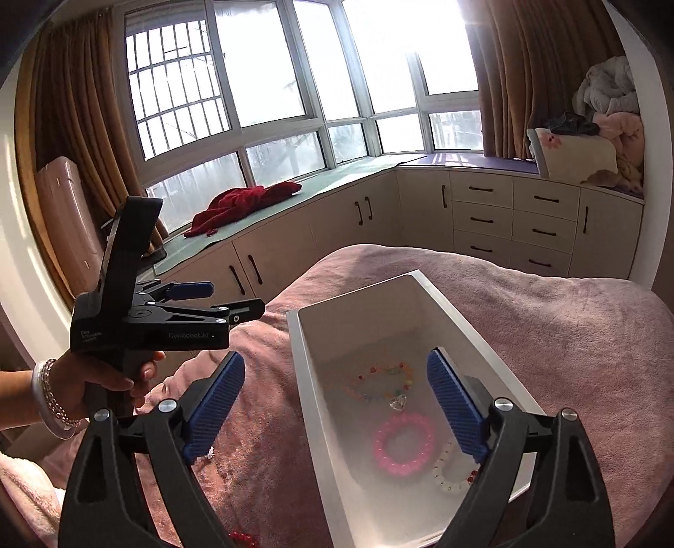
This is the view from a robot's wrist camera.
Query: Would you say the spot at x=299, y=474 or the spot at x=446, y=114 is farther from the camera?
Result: spot at x=446, y=114
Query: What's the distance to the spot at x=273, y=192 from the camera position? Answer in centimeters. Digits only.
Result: 116.4
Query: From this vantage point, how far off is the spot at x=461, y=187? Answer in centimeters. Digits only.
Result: 118.5
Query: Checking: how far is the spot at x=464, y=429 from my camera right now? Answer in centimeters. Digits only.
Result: 7.5
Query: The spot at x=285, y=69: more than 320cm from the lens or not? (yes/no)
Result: No.
